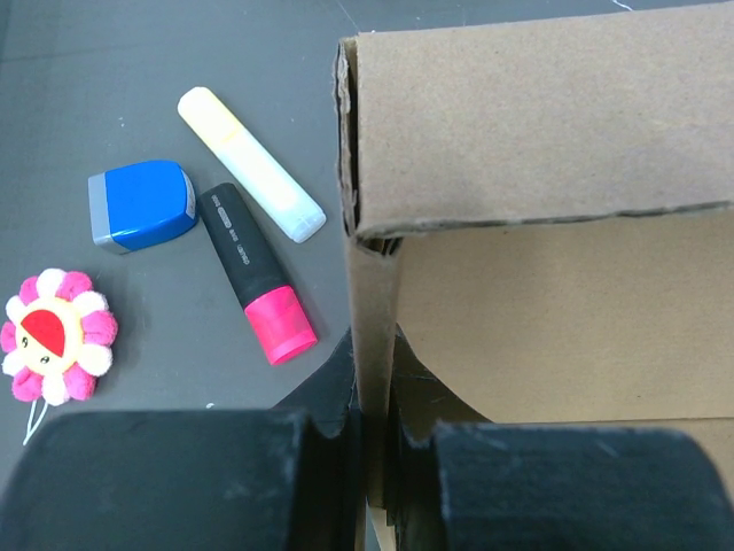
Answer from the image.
To switch this shot from landscape to portrait, suppose you rotate it a quarter turn to the right, clockwise. Would the blue eraser at column 143, row 201 then sit above or below the pink-capped marker at column 266, row 295? above
To slide the blue eraser at column 143, row 201 away from the pink-capped marker at column 266, row 295, which way should I push it, right or left, from the camera's view? left
If objects were handed over in order from the top of the image to the bottom, which of the pink-capped marker at column 266, row 295 or the blue eraser at column 143, row 201 would be handed over last? the pink-capped marker
If the photo were flipped horizontally, which side would the box at column 536, row 169 be on, right or left? left
